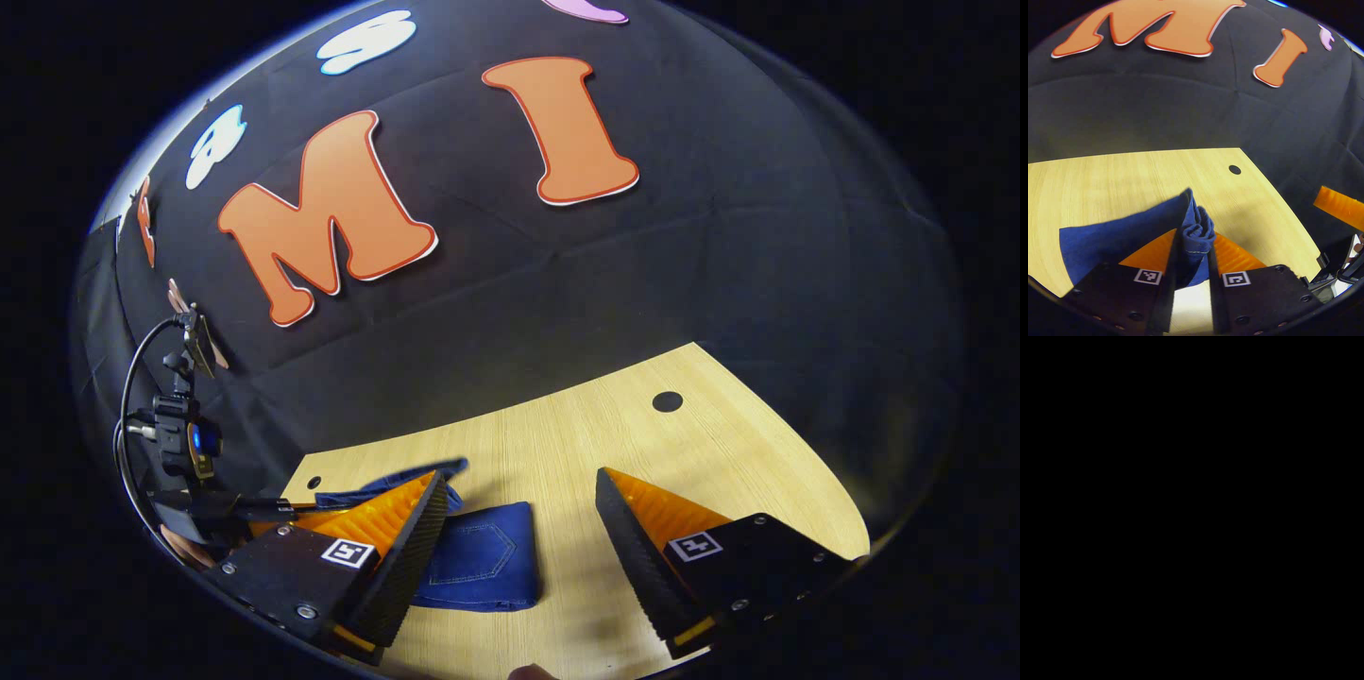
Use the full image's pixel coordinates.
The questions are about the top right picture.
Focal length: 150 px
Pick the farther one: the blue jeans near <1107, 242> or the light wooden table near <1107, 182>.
The light wooden table.

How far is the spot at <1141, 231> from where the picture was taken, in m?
0.237 m.

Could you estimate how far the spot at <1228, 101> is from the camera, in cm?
38.0 cm.

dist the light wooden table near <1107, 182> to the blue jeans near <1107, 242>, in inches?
5.8 in.

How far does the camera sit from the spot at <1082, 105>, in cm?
20.8 cm.

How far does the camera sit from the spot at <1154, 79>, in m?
0.247 m.

